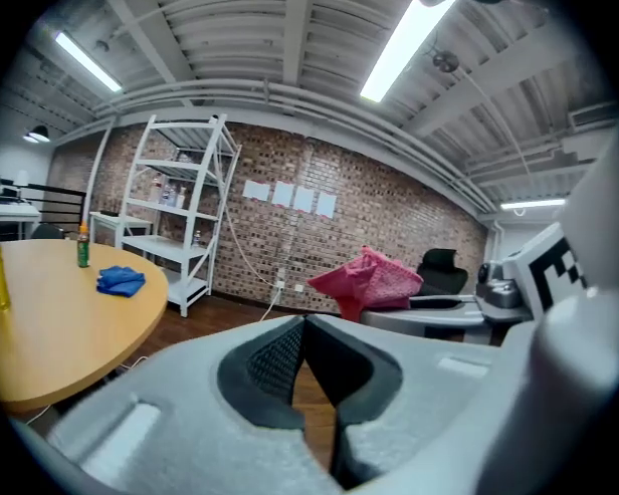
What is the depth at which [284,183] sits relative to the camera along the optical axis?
5.810 ft

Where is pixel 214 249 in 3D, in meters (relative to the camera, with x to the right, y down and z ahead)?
(-1.171, 0.031, 1.689)

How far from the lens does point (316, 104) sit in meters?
1.494

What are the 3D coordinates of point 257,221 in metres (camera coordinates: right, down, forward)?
(-0.628, -0.317, 1.767)

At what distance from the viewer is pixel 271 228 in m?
1.802

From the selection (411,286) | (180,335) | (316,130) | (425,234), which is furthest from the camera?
(425,234)

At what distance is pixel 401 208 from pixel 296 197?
1.589 m

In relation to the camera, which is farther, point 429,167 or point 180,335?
point 429,167

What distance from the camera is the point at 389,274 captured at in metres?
0.126

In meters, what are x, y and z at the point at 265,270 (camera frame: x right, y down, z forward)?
(-0.544, 0.291, 1.841)

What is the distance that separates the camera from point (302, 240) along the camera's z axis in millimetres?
1879

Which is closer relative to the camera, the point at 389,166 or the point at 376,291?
the point at 376,291

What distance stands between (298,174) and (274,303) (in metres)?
1.700

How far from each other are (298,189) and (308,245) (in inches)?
28.25

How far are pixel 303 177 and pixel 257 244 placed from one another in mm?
1023

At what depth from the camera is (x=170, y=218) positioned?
1.570 meters

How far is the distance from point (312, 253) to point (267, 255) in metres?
0.553

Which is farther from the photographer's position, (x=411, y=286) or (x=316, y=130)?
(x=316, y=130)

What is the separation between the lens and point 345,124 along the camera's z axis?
1.569 meters

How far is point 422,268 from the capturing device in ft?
3.842

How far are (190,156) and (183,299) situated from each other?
1.824m

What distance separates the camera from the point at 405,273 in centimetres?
12.1

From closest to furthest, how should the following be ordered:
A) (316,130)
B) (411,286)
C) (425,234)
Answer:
1. (411,286)
2. (316,130)
3. (425,234)
